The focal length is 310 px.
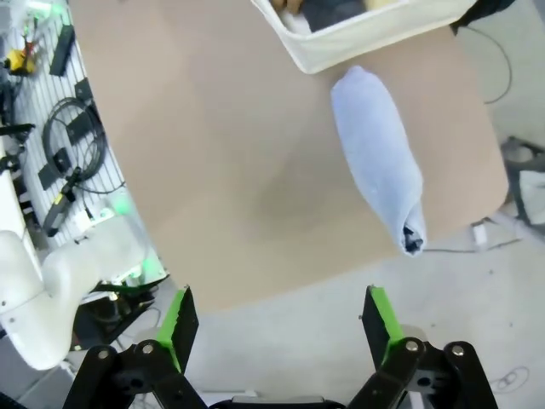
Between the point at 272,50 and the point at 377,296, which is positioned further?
the point at 272,50

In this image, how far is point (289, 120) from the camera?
1.427 feet

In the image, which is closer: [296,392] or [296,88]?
[296,88]

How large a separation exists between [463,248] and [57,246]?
5.350ft

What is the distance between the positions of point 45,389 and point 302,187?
2828 millimetres

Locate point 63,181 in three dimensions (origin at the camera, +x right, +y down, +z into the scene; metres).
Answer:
(-0.577, -0.085, 0.711)

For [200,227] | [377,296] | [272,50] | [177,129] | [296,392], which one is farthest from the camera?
[296,392]

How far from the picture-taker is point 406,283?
136.7 cm

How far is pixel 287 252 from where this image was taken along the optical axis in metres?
0.49

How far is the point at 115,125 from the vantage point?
493 mm

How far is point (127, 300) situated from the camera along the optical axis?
149.5 centimetres

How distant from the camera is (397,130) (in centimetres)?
32.3

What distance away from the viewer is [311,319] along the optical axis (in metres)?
1.51

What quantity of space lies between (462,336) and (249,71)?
5.528 feet

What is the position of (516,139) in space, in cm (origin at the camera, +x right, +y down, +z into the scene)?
(113.3, -33.8, 109.0)

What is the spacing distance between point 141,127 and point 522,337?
210.9 centimetres

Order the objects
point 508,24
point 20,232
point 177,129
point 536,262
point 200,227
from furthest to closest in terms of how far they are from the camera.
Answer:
point 536,262 > point 508,24 > point 20,232 > point 200,227 > point 177,129

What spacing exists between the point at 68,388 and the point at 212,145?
292.1cm

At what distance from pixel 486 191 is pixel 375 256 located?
20.8cm

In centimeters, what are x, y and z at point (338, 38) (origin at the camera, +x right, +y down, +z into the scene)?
(7.1, -18.7, 29.3)

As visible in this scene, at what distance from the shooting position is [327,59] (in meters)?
0.36

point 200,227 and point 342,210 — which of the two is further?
point 200,227

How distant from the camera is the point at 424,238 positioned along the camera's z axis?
256 millimetres
